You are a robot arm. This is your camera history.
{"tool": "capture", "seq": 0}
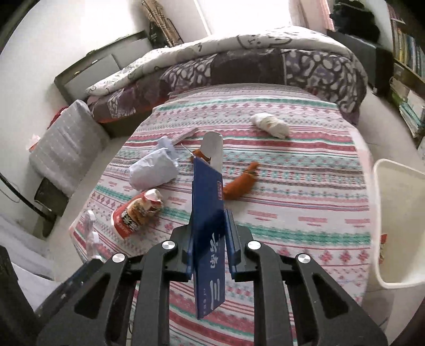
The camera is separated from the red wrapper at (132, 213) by 22.3 cm.
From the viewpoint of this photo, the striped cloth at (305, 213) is 18.9 cm away.
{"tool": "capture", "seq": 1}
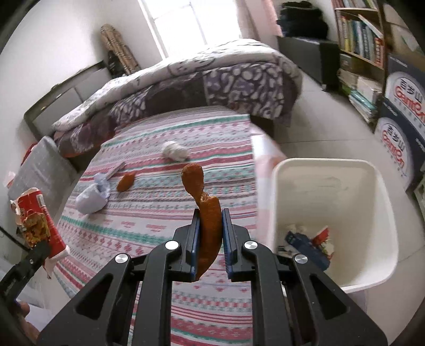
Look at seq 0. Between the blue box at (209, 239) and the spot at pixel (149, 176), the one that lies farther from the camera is the spot at pixel (149, 176).
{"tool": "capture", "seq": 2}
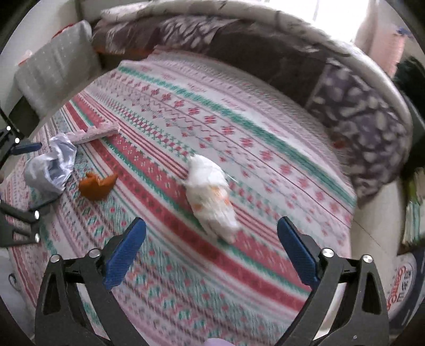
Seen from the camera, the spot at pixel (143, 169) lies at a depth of 17.9 cm.
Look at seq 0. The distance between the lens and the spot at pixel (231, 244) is 8.0 cm.
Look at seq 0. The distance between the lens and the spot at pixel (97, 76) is 121.1 cm.
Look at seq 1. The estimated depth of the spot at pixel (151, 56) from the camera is 208.7 cm.
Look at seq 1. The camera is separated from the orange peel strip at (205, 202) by 10.8 cm.
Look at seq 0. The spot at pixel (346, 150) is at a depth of 21.5 cm.
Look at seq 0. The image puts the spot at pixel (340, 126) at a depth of 25.4 cm.
